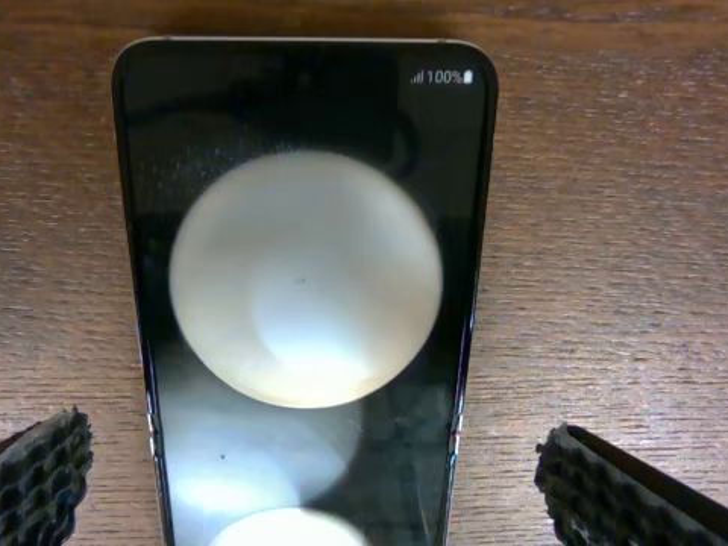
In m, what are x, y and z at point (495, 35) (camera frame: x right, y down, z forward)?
(0.026, -0.047, 0.098)

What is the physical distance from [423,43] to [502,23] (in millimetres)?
19

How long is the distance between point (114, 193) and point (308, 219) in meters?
0.043

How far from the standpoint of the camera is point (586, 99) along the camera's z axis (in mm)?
103

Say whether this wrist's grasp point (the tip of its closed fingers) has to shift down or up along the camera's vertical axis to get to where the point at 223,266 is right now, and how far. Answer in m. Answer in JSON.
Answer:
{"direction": "up", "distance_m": 0.035}

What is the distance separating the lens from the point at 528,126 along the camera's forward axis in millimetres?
104

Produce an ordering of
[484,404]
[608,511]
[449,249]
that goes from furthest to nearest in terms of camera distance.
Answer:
1. [484,404]
2. [449,249]
3. [608,511]

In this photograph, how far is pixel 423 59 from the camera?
9.0 centimetres

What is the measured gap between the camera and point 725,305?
12.0 centimetres

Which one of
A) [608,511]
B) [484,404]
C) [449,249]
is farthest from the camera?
[484,404]

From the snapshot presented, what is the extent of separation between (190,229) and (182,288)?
1.3 centimetres

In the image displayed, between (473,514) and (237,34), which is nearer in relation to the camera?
(237,34)

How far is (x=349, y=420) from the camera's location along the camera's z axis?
0.113 metres

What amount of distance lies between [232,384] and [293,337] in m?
0.018

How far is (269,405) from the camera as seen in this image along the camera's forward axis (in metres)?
0.111

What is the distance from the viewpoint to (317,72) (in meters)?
0.089

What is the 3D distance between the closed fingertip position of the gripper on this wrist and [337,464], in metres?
0.024

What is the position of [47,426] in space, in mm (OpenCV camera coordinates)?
(-55, 27, 81)

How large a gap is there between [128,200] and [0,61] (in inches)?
1.47

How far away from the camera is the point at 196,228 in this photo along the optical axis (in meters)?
0.095

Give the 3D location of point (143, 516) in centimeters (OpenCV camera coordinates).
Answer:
(-5.8, 6.4, 12.4)

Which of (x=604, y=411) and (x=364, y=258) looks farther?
(x=604, y=411)

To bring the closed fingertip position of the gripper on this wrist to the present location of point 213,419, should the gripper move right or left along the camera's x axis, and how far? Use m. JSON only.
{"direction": "left", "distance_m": 0.026}

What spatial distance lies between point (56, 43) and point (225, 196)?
4.5 cm

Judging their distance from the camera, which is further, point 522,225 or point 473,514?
point 473,514

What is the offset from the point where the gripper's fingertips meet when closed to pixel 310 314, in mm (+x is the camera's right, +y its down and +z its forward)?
(-3, -25, 8)

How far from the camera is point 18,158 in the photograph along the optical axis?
96mm
